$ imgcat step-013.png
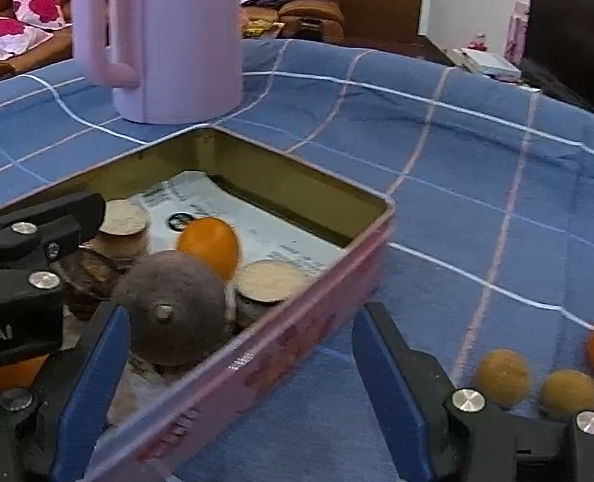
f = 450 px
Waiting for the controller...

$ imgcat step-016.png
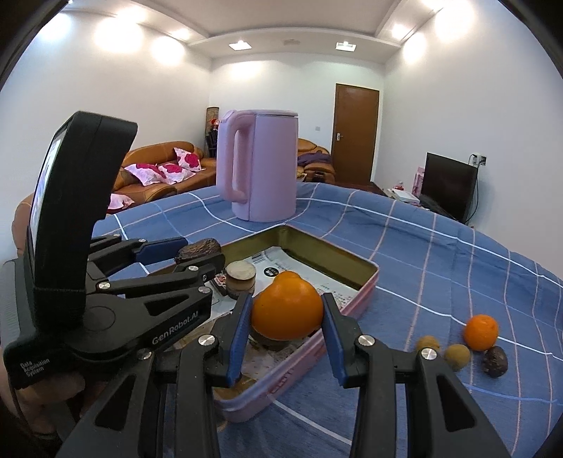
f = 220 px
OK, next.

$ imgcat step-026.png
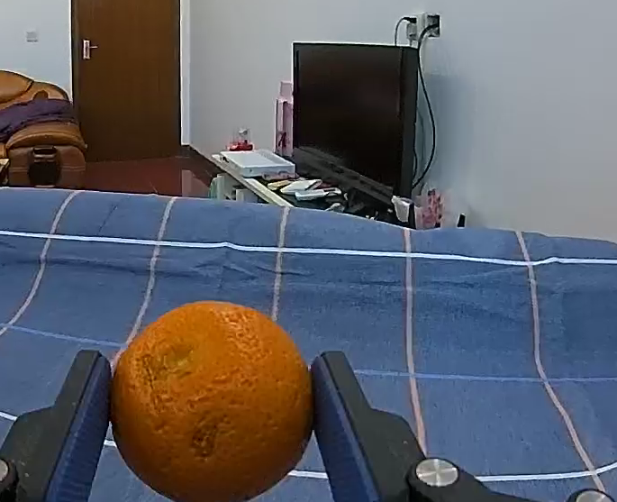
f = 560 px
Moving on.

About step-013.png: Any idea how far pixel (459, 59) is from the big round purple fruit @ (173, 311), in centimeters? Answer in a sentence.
My estimate is 232.4cm.
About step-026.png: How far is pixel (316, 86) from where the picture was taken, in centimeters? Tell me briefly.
Around 199.5cm.
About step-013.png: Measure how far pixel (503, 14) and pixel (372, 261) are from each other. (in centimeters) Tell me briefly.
281.3cm
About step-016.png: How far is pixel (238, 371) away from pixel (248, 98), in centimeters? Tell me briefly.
Approximately 465.4cm.
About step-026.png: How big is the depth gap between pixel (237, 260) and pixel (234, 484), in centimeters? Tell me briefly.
About 27.9cm further away.
